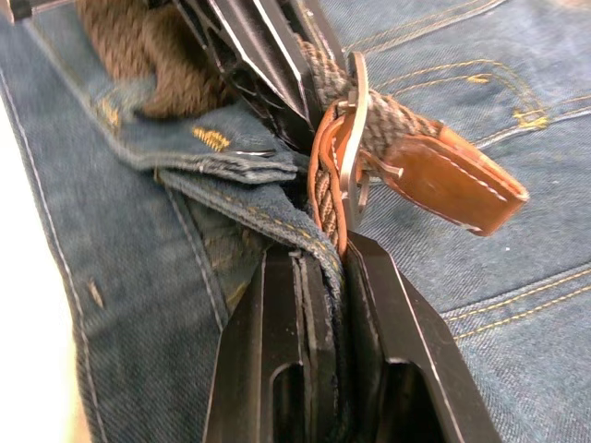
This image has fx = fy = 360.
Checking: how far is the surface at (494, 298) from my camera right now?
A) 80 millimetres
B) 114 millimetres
B
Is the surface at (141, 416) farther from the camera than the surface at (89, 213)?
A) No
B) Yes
A
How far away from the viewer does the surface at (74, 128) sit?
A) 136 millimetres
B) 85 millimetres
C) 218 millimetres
A
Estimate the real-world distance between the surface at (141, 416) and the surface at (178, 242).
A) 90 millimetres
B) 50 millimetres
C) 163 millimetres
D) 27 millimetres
B
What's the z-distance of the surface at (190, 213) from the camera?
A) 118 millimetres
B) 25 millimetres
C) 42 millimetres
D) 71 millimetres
A
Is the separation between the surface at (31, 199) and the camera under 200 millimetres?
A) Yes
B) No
A
